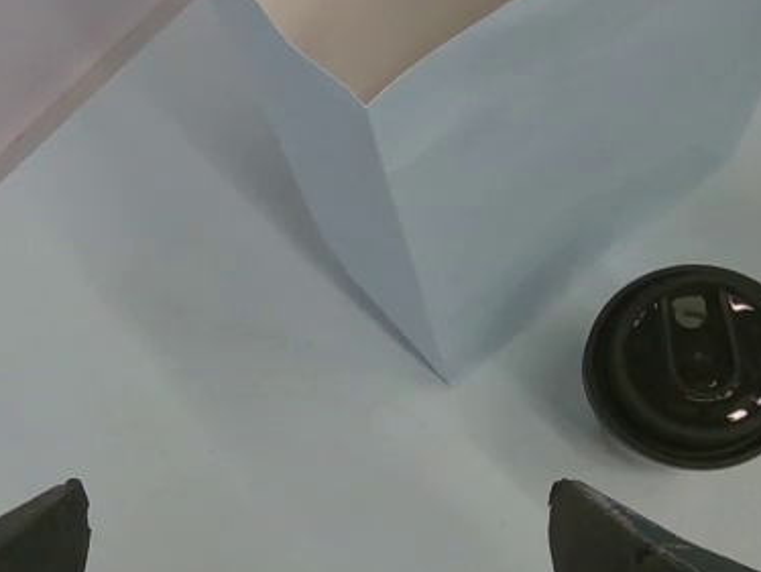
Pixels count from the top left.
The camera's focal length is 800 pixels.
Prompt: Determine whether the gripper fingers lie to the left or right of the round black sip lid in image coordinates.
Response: Left

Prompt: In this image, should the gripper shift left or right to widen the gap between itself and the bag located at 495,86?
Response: Left

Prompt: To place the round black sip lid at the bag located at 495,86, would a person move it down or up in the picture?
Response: Up

